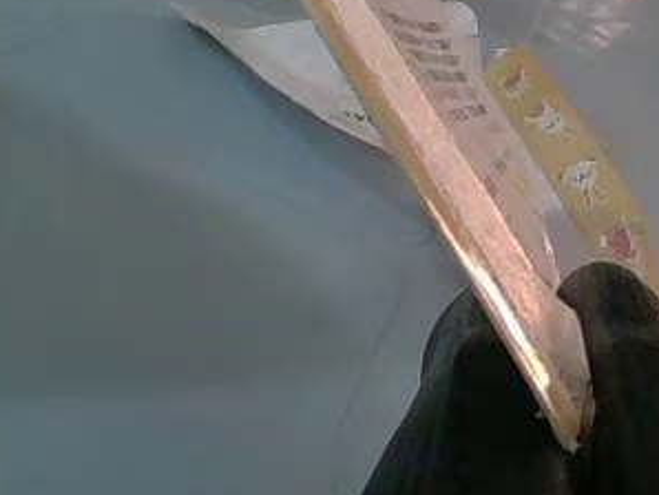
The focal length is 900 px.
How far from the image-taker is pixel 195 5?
248 mm

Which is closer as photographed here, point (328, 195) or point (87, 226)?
point (87, 226)

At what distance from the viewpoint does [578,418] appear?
0.065 meters

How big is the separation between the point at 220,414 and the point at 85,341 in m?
0.024

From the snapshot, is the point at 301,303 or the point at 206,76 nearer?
the point at 301,303

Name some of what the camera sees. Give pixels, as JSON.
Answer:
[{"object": "thin clear plastic wrapper", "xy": [454, 91]}]

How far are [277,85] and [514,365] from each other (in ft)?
0.545

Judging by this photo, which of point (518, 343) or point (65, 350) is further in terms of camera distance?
point (65, 350)

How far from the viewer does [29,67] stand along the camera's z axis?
0.653ft

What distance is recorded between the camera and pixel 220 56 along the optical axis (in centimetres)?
23.3

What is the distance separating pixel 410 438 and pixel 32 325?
3.91 inches

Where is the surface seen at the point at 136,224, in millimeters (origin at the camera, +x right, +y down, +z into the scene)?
(-35, -4, 176)

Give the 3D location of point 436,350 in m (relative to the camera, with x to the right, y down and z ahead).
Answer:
(0.010, 0.009, 0.079)

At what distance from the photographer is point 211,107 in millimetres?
215

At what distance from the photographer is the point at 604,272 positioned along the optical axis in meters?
0.088

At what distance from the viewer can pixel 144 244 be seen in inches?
6.81

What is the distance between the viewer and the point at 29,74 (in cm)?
19.7

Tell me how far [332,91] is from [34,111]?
2.88 inches
